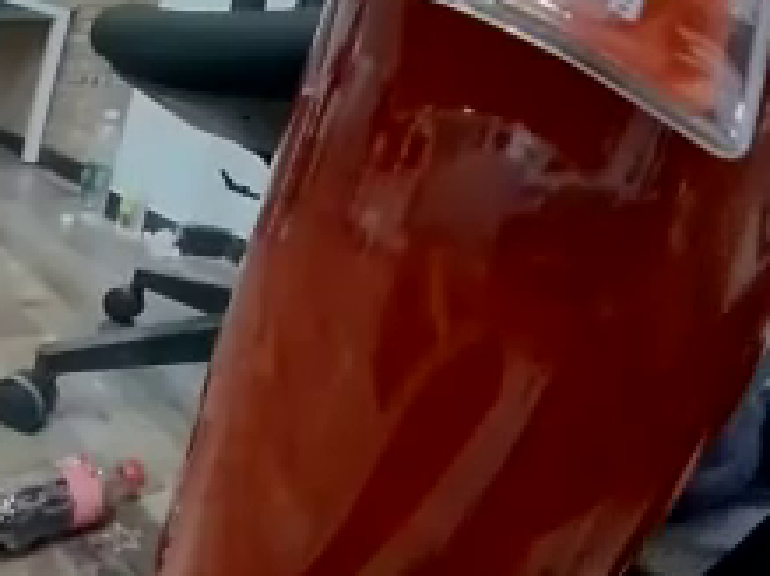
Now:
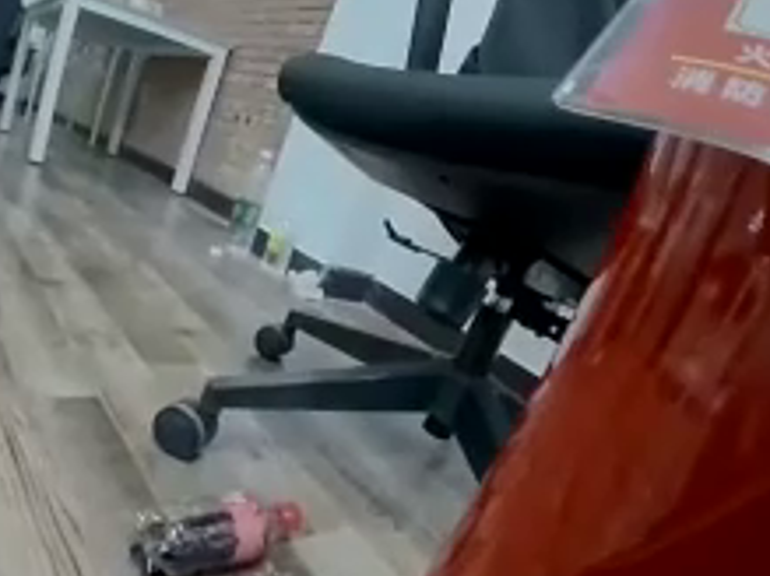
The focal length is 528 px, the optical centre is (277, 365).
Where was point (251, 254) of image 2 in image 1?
[104, 219]
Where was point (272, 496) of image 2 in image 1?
[114, 456]
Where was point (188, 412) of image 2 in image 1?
[22, 382]
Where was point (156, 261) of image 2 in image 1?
[1, 235]
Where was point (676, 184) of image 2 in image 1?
[337, 51]
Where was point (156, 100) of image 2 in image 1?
[1, 67]
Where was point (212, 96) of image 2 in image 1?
[58, 59]
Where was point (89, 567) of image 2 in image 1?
out of view
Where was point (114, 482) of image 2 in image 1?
out of view
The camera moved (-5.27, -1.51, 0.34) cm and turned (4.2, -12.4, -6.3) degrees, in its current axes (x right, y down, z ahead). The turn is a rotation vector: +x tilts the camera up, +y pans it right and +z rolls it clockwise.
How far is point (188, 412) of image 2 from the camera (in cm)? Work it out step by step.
Match in image 1: (22, 382)
Lens distortion: too large to triangulate
Depth by eye ≈ 54.7 cm
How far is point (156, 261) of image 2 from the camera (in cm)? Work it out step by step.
Match in image 1: (1, 235)
Lens distortion: too large to triangulate
Depth by eye ≈ 125.9 cm
